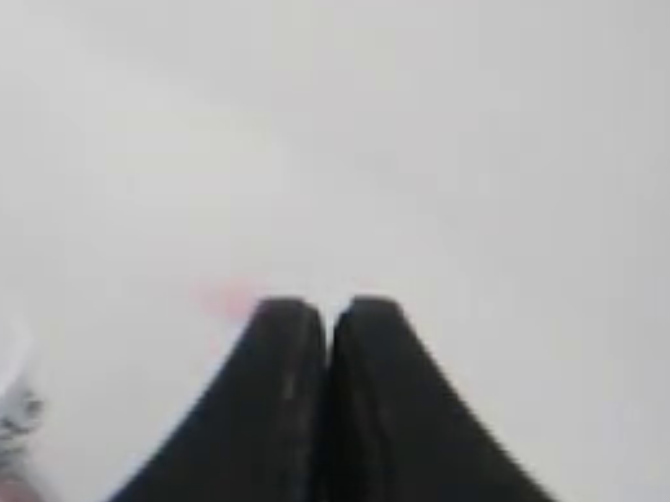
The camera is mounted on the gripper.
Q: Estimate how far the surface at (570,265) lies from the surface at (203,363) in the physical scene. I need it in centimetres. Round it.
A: 15 centimetres
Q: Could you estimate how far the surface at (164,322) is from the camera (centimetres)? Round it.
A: 44 centimetres
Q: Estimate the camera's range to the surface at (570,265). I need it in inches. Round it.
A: 19 inches
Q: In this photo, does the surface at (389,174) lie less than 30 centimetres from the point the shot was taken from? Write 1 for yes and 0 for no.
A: 0
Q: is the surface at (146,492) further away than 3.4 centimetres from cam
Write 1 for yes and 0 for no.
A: 1
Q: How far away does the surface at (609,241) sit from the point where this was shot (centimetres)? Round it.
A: 50 centimetres
